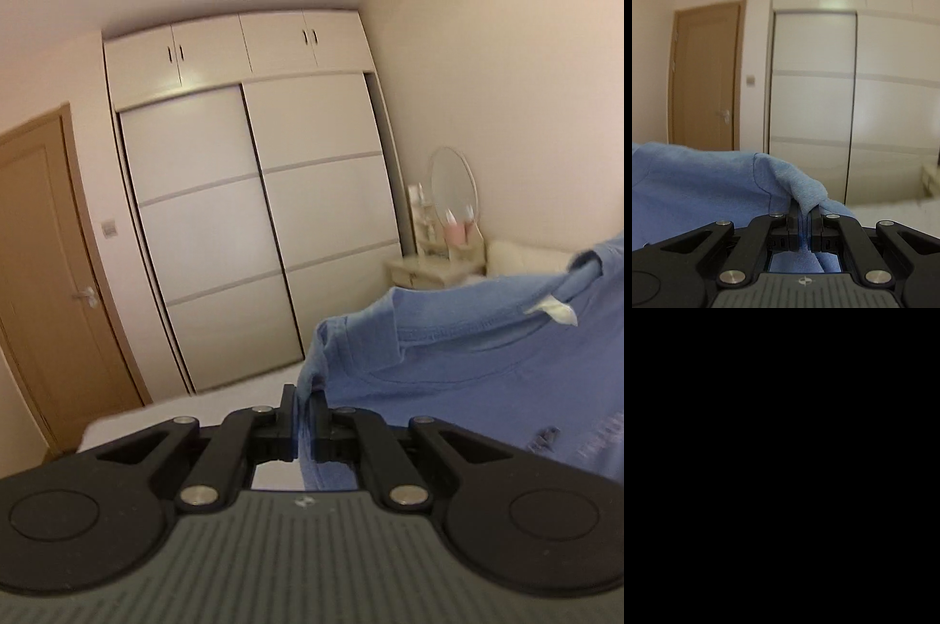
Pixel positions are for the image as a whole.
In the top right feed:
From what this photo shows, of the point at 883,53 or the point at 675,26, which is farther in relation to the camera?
the point at 675,26

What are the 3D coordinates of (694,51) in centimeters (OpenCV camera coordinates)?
(-107.3, -116.8, 252.7)

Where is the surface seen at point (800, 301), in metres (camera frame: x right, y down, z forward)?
(0.003, 0.035, 0.050)

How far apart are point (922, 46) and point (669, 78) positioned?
2.840 metres

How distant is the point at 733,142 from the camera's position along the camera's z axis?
8.332ft

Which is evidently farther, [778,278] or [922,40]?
[922,40]

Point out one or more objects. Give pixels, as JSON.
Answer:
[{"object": "shirt", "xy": [670, 190]}]

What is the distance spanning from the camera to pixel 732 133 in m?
2.530

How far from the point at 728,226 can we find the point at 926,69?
2.447m

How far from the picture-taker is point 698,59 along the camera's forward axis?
252.9cm

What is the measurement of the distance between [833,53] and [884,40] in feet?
1.679

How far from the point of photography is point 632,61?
82.76 inches

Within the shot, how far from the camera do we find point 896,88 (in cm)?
205.4

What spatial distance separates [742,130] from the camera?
2488 millimetres

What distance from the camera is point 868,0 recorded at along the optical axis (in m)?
2.009

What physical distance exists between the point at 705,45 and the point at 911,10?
2.246m

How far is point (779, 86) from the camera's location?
2.345m
